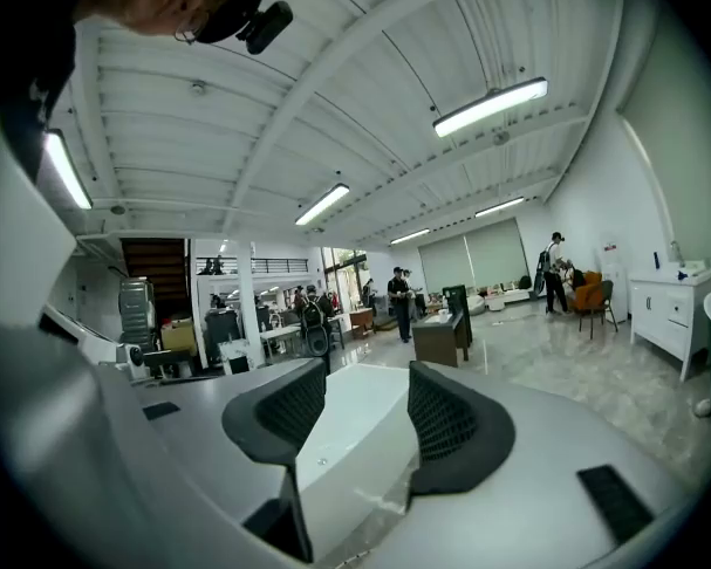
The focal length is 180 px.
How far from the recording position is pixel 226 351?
232.7 centimetres

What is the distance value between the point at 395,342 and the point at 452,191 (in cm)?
342.4

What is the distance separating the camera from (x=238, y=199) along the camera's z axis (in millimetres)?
2054

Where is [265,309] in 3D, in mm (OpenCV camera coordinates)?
(-1914, 545, 3575)

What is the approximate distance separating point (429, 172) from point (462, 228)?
2742 millimetres

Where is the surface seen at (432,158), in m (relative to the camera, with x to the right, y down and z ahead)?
(1.095, -1.801, 2.072)

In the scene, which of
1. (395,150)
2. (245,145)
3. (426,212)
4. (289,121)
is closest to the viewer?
(289,121)

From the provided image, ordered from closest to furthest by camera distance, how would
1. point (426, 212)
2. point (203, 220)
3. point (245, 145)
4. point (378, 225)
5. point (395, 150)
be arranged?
point (245, 145), point (395, 150), point (203, 220), point (426, 212), point (378, 225)

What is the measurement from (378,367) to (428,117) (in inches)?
102.12

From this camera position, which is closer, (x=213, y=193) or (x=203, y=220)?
(x=213, y=193)

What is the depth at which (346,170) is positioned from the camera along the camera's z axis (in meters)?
2.221

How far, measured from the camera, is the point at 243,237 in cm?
322.2

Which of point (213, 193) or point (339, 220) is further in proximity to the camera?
point (339, 220)

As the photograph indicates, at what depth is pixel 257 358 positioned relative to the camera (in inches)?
120.60

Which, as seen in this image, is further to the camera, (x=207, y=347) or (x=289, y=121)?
(x=207, y=347)

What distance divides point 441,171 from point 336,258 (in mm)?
3332

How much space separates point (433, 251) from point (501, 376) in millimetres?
3823

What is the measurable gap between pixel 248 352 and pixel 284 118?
3.038 m

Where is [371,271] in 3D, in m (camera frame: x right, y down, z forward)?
(0.448, -0.370, 4.837)

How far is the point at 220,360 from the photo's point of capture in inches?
111.19

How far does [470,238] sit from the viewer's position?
169.11 inches

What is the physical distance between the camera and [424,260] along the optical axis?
194.64 inches

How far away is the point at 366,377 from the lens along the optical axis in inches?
53.17
